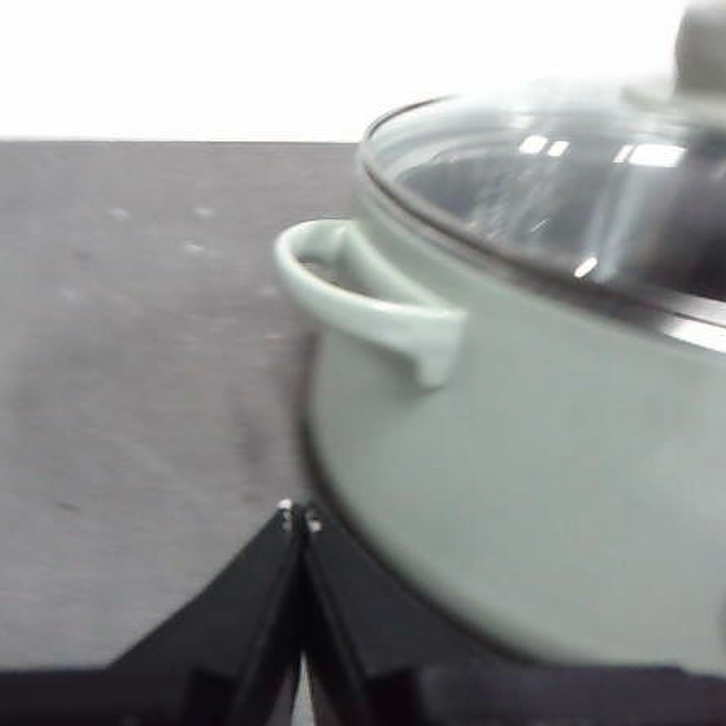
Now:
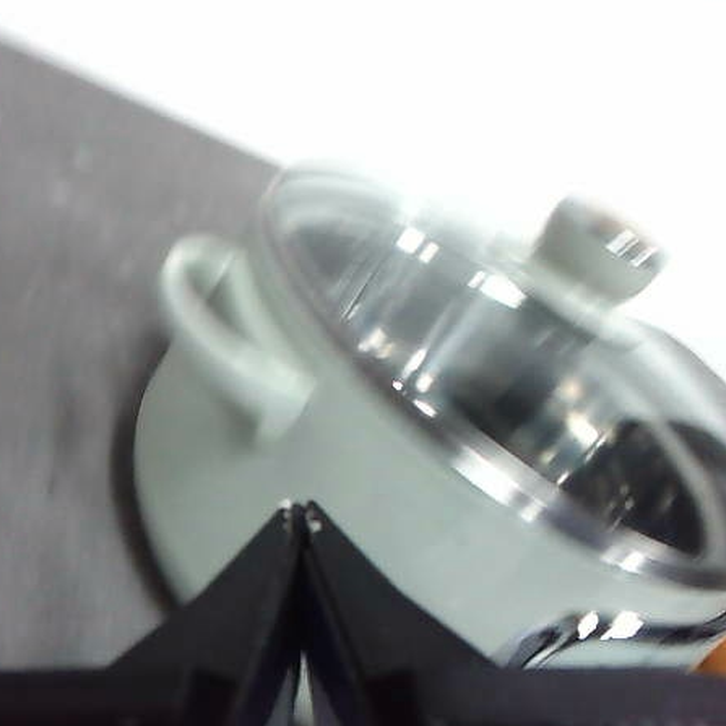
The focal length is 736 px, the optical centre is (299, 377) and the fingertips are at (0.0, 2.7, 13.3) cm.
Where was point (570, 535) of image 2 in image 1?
out of view
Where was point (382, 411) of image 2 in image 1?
[562, 305]
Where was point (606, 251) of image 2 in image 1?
out of view
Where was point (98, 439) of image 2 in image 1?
[282, 441]
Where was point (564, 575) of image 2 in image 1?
out of view
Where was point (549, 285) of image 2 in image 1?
[707, 110]
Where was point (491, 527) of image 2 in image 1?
out of view
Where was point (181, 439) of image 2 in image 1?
[353, 410]
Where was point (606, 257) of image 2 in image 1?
out of view
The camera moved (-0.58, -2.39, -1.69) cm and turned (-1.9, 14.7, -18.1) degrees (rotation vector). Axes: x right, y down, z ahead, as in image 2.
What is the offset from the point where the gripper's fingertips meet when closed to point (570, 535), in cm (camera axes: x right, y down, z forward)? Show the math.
Match in image 1: out of view, so can't triangulate
Depth ≈ 20.5 cm
Right of the camera = (x − centre x) × depth / focal length = (570 − 299) × 20.5 / 736 = 7.5 cm
Down from the camera = (y − centre y) × depth / focal length = (535 − 377) × 20.5 / 736 = 4.4 cm
From the fingertips = (right, down, depth) − fingertips = (7.5, 4.4, 20.5) − (0.0, 2.7, 13.3) = (7.5, 1.7, 7.2) cm
If I closed now, would that point be between the fingertips? no
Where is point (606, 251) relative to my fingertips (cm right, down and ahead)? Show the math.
Match in image 1: out of view, so can't triangulate
Depth ≈ 26.3 cm
Right of the camera = (x − centre x) × depth / focal length = (606 − 299) × 26.3 / 736 = 11.0 cm
Down from the camera = (y − centre y) × depth / focal length = (251 − 377) × 26.3 / 736 = -4.5 cm
From the fingertips = (right, down, depth) − fingertips = (11.0, -4.5, 26.3) − (0.0, 2.7, 13.3) = (11.0, -7.2, 13.0) cm
If I closed now, would that point be between the fingertips? no
